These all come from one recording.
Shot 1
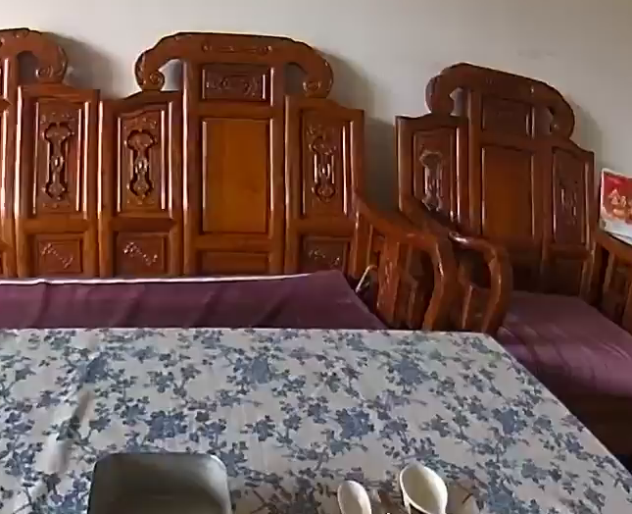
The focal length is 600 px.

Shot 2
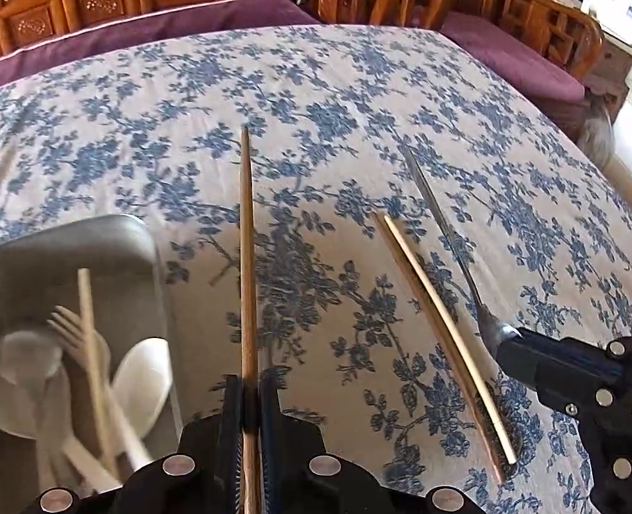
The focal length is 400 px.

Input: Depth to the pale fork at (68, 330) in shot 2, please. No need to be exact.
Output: roughly 0.2 metres
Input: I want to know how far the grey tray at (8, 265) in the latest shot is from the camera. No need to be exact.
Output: roughly 0.2 metres
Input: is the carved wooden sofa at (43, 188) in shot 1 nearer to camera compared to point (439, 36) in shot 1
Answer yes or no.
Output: yes
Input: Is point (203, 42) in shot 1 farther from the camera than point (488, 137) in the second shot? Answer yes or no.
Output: yes
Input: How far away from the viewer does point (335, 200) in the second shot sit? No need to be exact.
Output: roughly 0.3 metres
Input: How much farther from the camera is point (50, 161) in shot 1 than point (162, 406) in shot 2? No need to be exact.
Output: 1.3 metres
